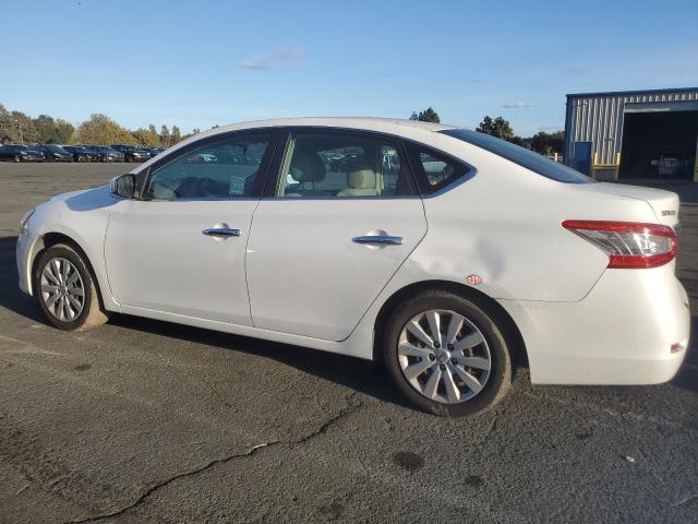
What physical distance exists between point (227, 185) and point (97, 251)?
1.21 m

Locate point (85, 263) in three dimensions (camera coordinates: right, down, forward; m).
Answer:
(-2.05, 0.01, 4.68)

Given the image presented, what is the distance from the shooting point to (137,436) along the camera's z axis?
3227mm

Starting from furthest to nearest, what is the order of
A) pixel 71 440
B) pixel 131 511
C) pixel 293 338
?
pixel 293 338
pixel 71 440
pixel 131 511

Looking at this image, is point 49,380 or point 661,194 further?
point 49,380

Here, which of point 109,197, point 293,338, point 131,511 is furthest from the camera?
point 109,197

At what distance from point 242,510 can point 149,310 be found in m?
2.19

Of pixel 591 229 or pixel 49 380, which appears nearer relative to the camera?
pixel 591 229

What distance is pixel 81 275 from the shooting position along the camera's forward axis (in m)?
4.69

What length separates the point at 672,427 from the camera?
331 cm

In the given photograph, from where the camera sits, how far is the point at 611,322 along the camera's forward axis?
3.02m

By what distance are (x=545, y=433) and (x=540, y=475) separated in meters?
0.44

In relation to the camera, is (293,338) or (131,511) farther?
(293,338)

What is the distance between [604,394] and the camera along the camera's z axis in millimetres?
3762

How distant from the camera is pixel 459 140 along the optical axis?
3592 mm

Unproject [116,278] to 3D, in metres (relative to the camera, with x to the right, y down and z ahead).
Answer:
(-1.74, 0.13, 4.50)

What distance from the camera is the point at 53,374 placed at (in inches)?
159

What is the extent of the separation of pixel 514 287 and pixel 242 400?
1.76 m

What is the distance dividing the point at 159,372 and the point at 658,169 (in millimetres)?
32491

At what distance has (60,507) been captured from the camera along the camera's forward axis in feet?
8.55

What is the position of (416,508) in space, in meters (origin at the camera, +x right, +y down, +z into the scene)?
(0.29, 1.07, 2.62)

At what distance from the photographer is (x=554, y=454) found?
305 centimetres

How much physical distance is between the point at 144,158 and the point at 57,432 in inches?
2290
